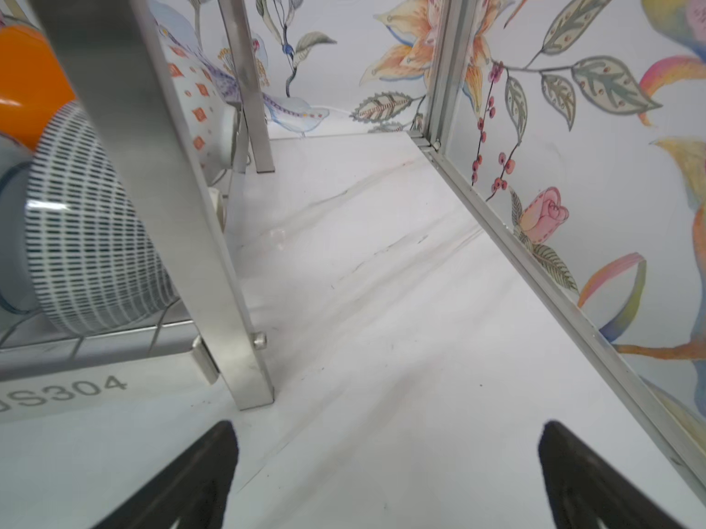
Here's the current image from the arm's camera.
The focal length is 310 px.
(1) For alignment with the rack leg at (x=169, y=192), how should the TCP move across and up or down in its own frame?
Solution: Left by 66 millimetres / up by 65 millimetres.
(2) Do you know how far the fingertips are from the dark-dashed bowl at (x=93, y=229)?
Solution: 149 millimetres.
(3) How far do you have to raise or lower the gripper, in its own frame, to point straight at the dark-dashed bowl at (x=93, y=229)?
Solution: Up by 41 millimetres.
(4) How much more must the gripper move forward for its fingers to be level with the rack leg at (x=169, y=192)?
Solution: 29 millimetres.
